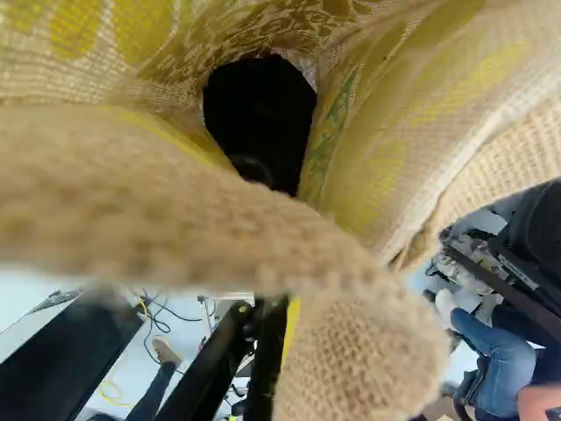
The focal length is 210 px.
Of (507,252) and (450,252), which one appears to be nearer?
(507,252)

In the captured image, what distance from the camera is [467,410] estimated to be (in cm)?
114.8

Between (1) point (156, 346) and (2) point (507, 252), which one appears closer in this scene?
(2) point (507, 252)

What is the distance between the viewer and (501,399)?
2.889 feet

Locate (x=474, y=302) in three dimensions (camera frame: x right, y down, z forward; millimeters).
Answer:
(1314, 589, 1462)

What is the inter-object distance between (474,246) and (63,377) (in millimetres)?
2330

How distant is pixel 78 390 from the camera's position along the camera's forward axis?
1.019 metres

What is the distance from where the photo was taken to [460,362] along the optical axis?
5.903 feet

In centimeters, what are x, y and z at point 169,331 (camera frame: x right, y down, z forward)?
(-83.6, 78.8, 146.3)

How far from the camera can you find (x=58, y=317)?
1.094 meters

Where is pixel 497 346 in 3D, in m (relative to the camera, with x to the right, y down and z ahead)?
(0.934, 0.569, 0.910)

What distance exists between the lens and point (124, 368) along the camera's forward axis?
1.601 metres

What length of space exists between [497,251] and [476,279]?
0.480 m

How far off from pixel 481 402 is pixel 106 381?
8.382 ft

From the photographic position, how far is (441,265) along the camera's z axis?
1313 millimetres

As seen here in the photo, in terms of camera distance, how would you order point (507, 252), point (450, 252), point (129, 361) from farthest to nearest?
point (129, 361)
point (450, 252)
point (507, 252)

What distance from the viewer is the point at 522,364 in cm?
82.9

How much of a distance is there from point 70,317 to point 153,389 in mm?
708

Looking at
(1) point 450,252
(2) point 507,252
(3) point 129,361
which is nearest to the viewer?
(2) point 507,252

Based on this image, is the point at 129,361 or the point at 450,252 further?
the point at 129,361

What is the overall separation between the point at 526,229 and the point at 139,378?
8.219ft

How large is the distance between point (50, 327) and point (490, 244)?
82.60 inches

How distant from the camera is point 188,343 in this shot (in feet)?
4.845
